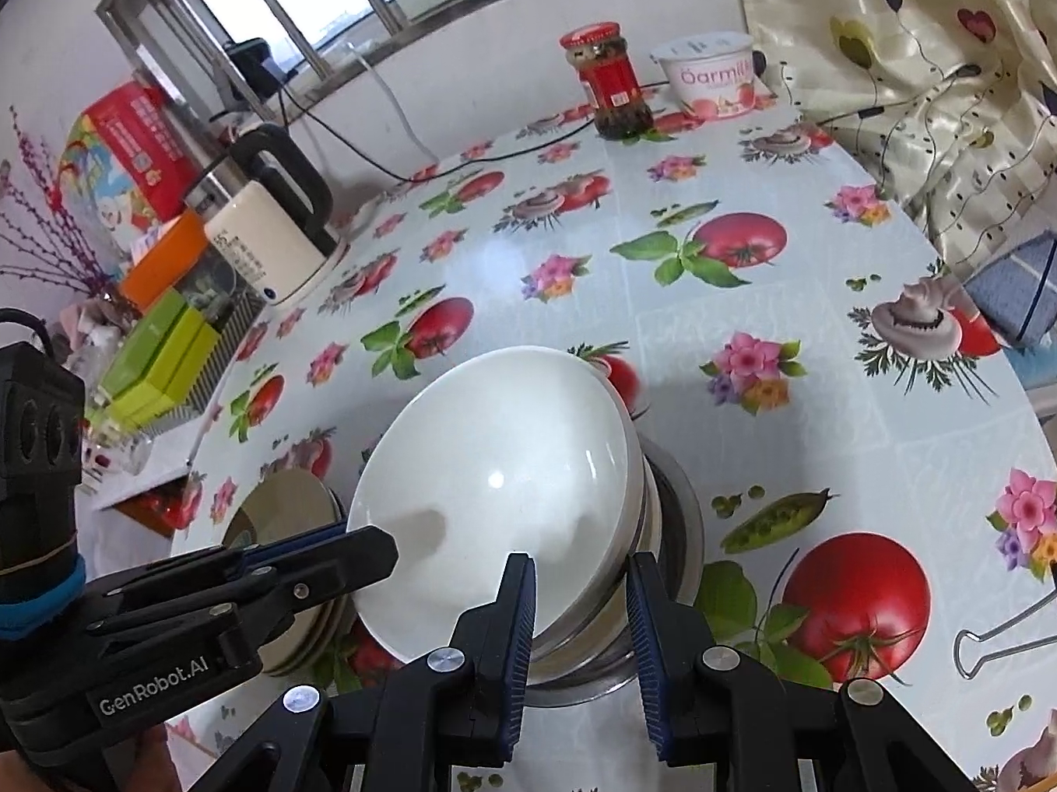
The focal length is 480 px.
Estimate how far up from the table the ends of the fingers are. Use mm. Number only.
91
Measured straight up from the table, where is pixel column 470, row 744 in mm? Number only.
144
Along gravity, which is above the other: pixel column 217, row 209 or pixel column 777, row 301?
pixel column 217, row 209
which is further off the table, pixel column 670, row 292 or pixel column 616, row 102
pixel column 616, row 102
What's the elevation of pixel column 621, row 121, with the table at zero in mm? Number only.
22
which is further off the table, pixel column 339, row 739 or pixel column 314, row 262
pixel column 339, row 739
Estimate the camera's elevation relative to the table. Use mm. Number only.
212
